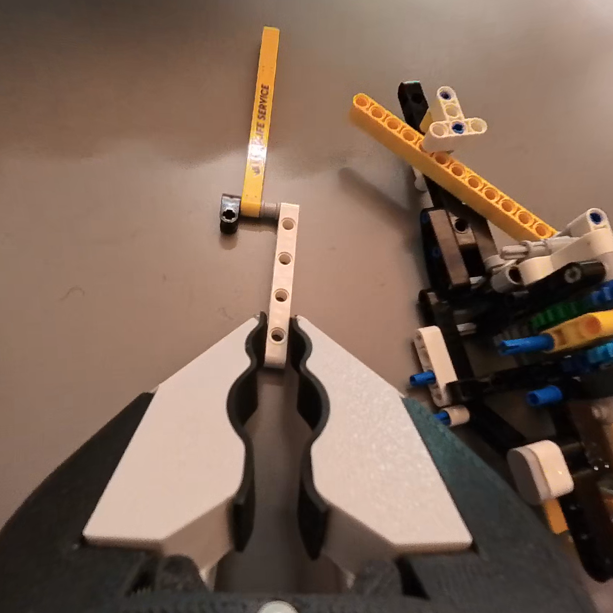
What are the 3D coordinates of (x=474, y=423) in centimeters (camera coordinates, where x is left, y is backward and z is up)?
(-6.3, -14.8, -4.5)

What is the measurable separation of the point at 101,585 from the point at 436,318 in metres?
0.142

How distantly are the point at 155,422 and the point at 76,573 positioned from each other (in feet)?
0.108

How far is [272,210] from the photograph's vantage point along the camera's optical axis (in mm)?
171

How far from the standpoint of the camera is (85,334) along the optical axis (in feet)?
0.466

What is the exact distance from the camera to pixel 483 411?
14.8cm

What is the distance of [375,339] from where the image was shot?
16.3 centimetres

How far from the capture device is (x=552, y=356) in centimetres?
14.2

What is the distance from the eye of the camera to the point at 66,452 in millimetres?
125

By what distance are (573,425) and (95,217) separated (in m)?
0.185

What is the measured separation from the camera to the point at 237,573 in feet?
0.395

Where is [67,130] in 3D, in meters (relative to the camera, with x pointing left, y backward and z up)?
(0.103, -0.174, 0.074)

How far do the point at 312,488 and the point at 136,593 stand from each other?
0.032 m

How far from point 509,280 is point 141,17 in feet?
0.680

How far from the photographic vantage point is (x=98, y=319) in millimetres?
145

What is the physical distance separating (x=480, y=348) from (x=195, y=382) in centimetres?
12.5

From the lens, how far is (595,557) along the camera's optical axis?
0.108m

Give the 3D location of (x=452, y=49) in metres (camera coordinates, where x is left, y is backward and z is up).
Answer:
(-0.077, -0.235, 0.133)
